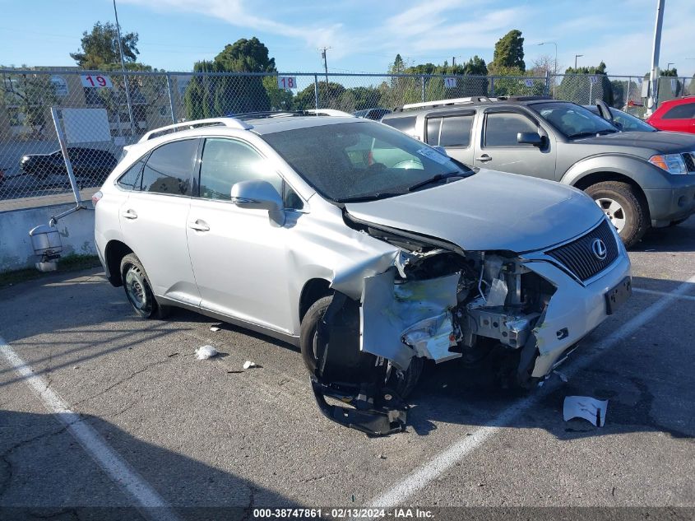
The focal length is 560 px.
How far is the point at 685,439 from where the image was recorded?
307cm

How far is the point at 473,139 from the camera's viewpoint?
26.0ft

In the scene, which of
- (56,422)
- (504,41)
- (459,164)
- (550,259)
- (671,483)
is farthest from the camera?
(504,41)

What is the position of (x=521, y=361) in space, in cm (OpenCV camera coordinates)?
(101, 59, 325)

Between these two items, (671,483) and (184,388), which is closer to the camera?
(671,483)

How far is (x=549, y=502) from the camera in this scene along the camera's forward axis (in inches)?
106

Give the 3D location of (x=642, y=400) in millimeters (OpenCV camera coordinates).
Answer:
(1858, 880, 3504)

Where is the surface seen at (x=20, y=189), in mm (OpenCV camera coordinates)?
(-5581, -1209, 9516)

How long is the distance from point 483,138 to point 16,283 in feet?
22.4

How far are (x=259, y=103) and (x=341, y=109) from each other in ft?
8.00

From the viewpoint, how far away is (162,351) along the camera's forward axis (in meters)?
4.94

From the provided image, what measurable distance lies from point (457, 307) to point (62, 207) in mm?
7329

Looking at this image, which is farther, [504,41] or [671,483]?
[504,41]

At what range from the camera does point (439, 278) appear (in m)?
3.25

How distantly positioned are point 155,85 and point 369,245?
850cm

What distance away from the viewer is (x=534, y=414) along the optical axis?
346cm

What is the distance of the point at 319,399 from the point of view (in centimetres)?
359

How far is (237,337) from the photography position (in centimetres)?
509

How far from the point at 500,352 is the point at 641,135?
5328 millimetres

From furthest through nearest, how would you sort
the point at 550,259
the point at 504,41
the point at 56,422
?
the point at 504,41 → the point at 56,422 → the point at 550,259

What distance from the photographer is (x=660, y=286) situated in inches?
219

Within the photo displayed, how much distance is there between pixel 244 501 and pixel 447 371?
1801 millimetres

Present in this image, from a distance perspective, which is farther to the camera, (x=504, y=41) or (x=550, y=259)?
(x=504, y=41)
